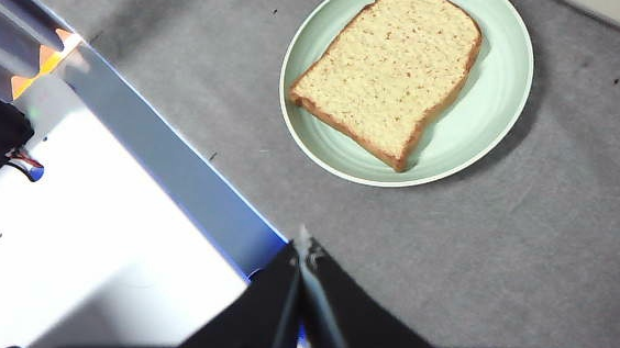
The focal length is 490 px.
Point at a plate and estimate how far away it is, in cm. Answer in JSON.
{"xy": [488, 105], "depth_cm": 38.5}
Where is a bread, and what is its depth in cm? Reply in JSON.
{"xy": [396, 67], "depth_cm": 40.1}
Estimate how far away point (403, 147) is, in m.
0.37
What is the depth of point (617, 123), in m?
0.36
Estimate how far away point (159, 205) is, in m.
0.45
